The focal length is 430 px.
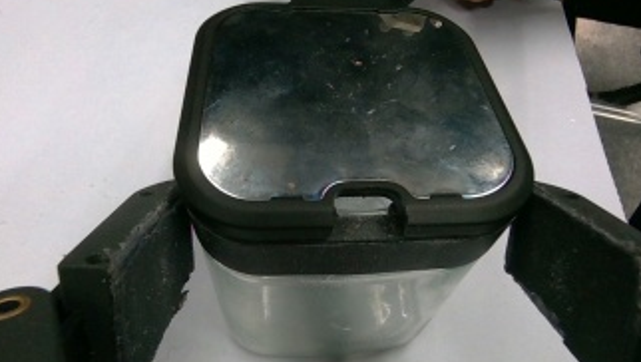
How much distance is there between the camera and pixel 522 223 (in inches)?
3.63

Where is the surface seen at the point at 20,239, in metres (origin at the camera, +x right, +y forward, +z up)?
(-0.119, 0.168, -0.023)

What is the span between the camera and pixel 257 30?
0.093 meters

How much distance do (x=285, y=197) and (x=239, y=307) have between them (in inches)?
2.15

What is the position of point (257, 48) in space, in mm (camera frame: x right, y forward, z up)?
(-13, 90, 28)

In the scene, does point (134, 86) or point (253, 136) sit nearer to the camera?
point (253, 136)

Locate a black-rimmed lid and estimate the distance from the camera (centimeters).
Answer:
(349, 106), 8.2 centimeters

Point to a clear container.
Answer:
[335, 309]

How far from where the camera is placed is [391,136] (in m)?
0.078

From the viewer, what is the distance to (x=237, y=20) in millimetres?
95

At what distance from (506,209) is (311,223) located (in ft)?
0.108

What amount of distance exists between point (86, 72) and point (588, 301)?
0.800 feet

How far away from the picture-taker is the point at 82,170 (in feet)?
0.623

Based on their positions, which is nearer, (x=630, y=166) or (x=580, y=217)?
(x=580, y=217)

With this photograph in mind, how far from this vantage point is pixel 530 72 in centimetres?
25.3

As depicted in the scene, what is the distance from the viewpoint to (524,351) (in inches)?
6.10

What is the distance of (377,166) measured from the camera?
0.074 meters

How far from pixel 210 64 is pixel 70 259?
0.145 feet

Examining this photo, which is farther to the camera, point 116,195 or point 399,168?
point 116,195
